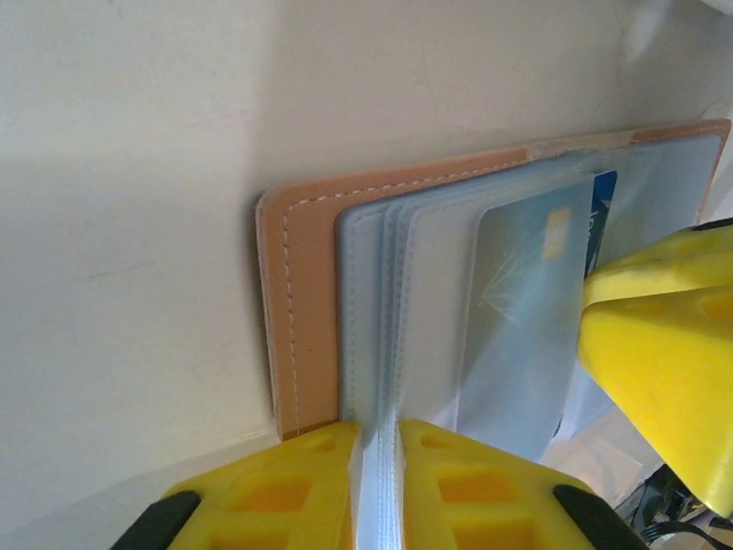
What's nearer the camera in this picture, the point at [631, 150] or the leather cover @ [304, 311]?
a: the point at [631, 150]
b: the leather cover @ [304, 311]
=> b
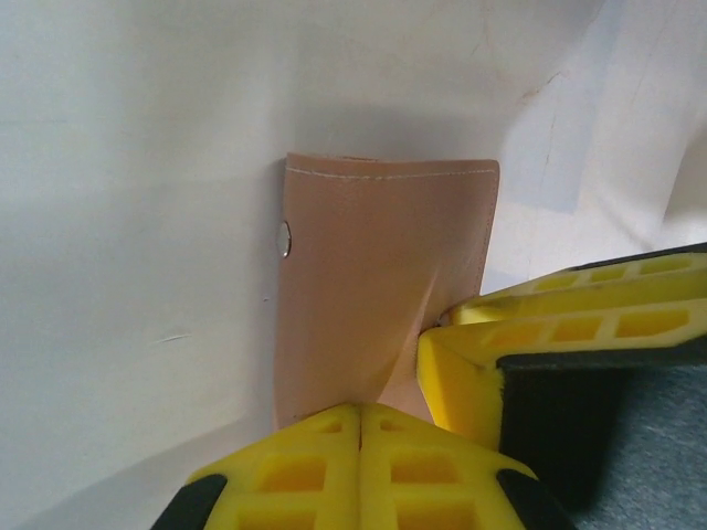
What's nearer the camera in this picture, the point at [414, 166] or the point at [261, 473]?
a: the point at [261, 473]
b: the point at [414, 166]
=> a
